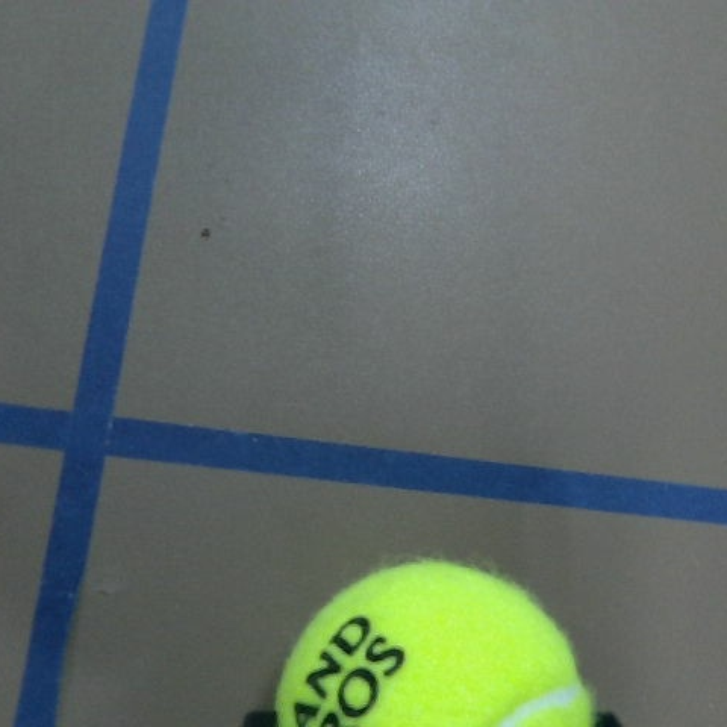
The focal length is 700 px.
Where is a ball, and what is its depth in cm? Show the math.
Location: (432, 642)
Edge pixels: (297, 643), (568, 643)
Size in the image = 568 - 297 = 271 px
Actual size ~ 5.6 cm
Depth = focal length * actual size / size in the image = 700 * 5.6 / 271 = 14.5 cm
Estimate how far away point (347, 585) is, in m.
0.181
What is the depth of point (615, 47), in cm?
21.6
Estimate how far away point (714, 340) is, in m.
0.206
